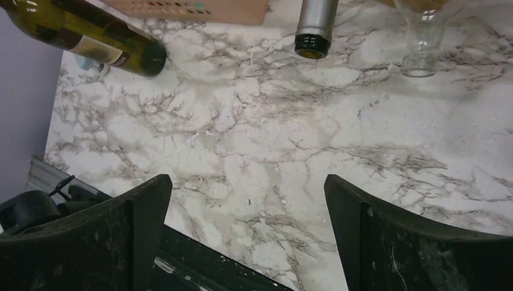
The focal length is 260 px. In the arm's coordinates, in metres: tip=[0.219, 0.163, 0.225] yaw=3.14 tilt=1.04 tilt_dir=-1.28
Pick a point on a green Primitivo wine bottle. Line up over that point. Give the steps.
Green Primitivo wine bottle: pixel (68, 23)
Spot straight below the gripper: (328, 175)
Error right in the image ≈ -0.286 m
Error up in the image ≈ 0.197 m
Image right, in the arm's axes = (cos(yaw), sin(yaw)) = (cos(3.14), sin(3.14)) = (-1.000, 0.002)
Image up, in the arm's axes = (-sin(yaw), cos(yaw)) = (-0.002, -1.000)
Move = error right · image right + error up · image up = -0.286 · (-1.000, 0.002) + 0.197 · (-0.002, -1.000) = (0.286, -0.198) m
Target = tip + move = (0.219, 0.163) + (0.286, -0.198) = (0.505, -0.035) m
Distance to move = √(0.286² + (-0.198)²) = 0.348 m
Lined up already (within 0.02 m)? 0.348 ≥ 0.02, so no
